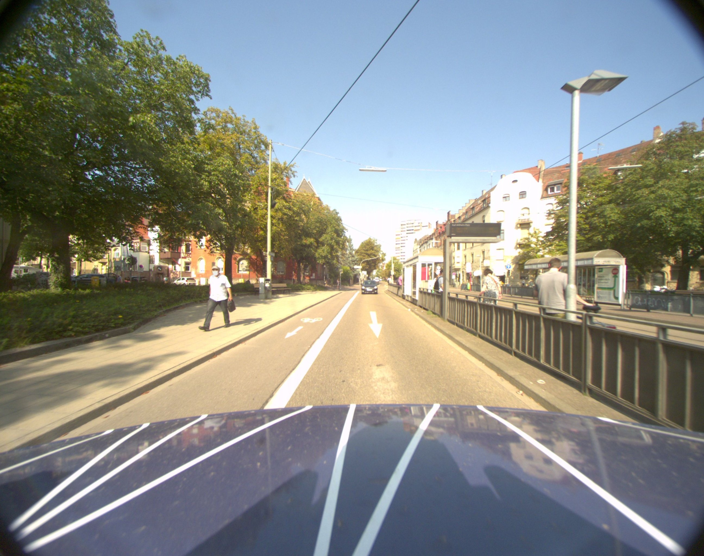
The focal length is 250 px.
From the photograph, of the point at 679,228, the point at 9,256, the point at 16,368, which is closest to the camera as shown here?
the point at 16,368

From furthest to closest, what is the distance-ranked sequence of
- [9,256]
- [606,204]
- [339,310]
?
1. [606,204]
2. [9,256]
3. [339,310]

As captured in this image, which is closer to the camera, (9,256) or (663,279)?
(9,256)

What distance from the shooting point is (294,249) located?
2663cm

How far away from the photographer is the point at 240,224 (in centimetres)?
1493

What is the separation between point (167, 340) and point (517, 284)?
49.3 meters

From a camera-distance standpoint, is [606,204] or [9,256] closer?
[9,256]

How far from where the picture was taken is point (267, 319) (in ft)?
30.5

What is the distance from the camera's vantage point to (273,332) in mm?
7798

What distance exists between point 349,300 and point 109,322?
1365cm

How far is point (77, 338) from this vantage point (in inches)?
188

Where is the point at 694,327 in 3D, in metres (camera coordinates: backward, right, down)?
(-7.93, 10.95, 1.48)

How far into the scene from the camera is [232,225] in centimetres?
1476

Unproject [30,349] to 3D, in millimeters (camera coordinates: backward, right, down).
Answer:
(-4341, -5663, 1210)

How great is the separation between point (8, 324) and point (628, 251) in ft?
117

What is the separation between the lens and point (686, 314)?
9.49 metres

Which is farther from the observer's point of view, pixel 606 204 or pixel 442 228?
pixel 442 228

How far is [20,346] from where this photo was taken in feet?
13.8

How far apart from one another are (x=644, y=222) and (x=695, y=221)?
3.25m

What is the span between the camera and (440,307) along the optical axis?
847cm

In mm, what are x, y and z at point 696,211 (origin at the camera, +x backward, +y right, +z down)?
(-15863, 22022, -4451)

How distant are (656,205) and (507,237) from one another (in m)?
27.6

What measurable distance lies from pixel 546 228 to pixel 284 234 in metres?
42.4
